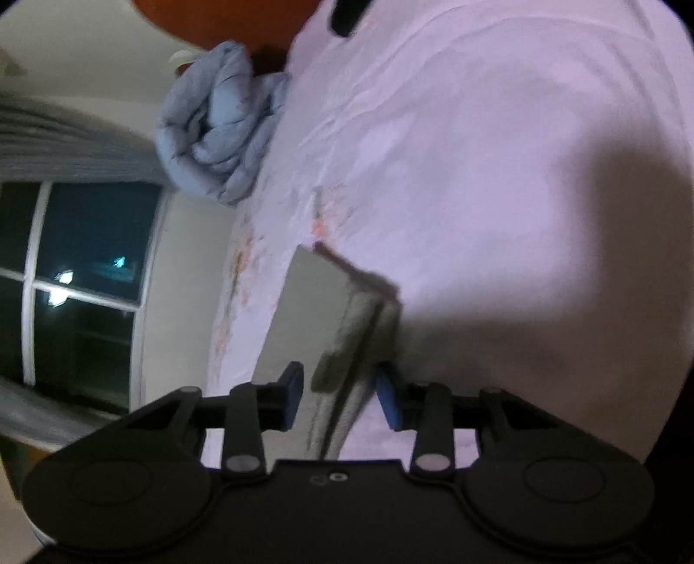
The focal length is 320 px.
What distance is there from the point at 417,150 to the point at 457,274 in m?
0.080

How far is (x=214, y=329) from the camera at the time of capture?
115.4cm

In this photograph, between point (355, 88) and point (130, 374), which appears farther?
point (130, 374)

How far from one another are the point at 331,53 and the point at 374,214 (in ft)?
1.304

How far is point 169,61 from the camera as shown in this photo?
2.920 ft

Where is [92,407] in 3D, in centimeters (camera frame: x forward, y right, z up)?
(161.9, -170.3, -75.8)

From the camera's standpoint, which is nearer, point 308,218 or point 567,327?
point 567,327

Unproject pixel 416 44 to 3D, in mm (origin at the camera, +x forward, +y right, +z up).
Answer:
(175, 54, 182)

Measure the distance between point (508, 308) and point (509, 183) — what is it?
0.160 feet

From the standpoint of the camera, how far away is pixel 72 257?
1463 mm

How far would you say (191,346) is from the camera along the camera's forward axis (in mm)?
1771

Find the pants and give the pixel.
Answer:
(312, 313)

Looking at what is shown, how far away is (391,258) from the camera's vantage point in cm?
16.9

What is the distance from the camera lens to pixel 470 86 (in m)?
0.129

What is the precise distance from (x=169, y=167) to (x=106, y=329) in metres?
1.451

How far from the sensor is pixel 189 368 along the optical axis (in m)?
1.782

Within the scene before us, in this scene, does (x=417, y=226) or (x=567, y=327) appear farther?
(x=417, y=226)

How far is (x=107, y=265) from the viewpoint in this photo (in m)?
1.578
